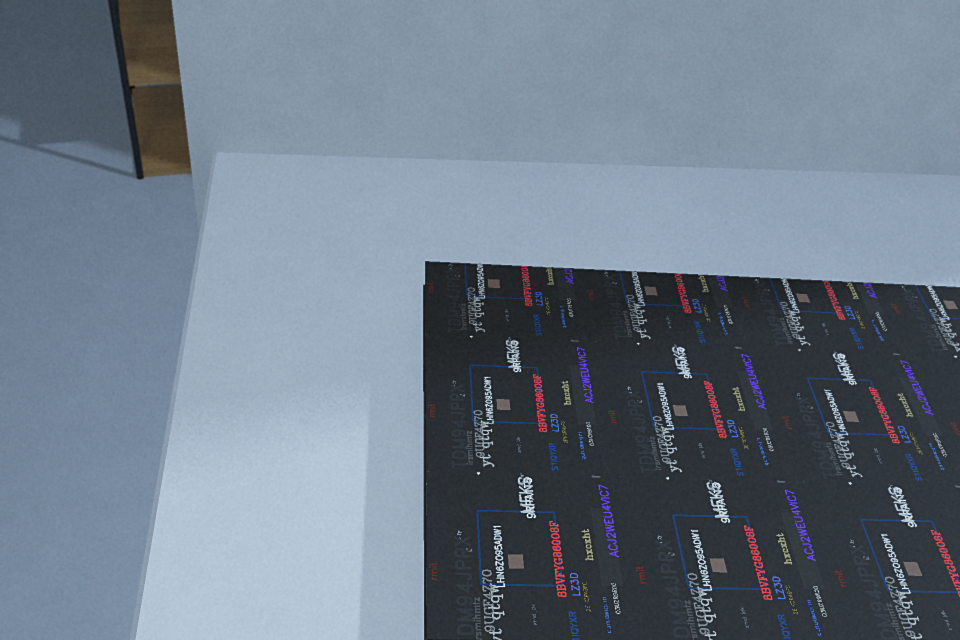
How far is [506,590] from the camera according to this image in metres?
0.290

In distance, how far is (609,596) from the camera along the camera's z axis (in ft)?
0.957

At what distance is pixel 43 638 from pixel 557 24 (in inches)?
34.28

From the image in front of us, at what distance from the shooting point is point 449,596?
0.940 feet

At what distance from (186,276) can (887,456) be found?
3.957 feet

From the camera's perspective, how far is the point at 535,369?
1.164 ft

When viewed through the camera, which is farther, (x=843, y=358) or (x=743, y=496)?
(x=843, y=358)

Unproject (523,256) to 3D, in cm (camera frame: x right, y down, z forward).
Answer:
(1.8, -2.6, 42.0)

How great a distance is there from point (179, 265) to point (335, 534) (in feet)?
3.885

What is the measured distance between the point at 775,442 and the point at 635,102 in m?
0.181

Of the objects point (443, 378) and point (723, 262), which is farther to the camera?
point (723, 262)

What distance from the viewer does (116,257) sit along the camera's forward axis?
142.4cm

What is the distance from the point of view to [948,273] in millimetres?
441

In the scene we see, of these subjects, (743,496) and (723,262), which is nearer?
(743,496)

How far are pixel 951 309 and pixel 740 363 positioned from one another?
101mm

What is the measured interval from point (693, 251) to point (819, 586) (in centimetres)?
17.2

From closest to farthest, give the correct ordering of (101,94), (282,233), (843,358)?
(843,358) → (282,233) → (101,94)

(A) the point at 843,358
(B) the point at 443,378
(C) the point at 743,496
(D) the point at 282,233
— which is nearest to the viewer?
(C) the point at 743,496

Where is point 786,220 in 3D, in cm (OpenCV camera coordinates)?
(13.9, -4.5, 45.7)

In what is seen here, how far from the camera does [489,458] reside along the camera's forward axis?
32.4 centimetres

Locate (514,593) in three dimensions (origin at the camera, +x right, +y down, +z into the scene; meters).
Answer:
(0.010, 0.078, 0.289)

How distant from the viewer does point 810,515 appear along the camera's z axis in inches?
12.61

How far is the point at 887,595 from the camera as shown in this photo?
0.302 meters
